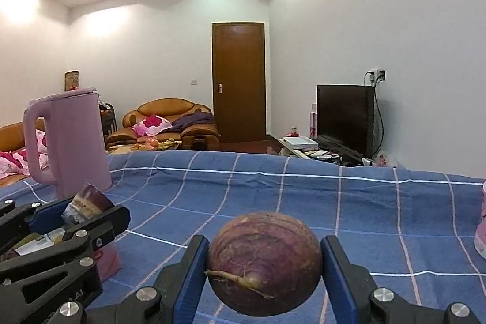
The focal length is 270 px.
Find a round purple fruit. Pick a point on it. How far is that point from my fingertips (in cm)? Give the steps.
Where the fingertips would meet: pixel (265, 246), depth ~ 12.9 cm
Round purple fruit: pixel (265, 263), depth ~ 9.4 cm
Ahead = object depth - fingertip depth = 9.4 - 12.9 = -3.5 cm
Right of the fingertips ~ 0.0 cm
Down from the fingertips ~ -0.3 cm
Distance = sqrt(ahead**2 + right**2 + down**2) = sqrt((-3.5)**2 + 0.0**2 + (-0.3)**2) = 3.5 cm
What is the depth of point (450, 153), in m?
1.056
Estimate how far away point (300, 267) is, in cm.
9.7
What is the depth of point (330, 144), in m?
2.017
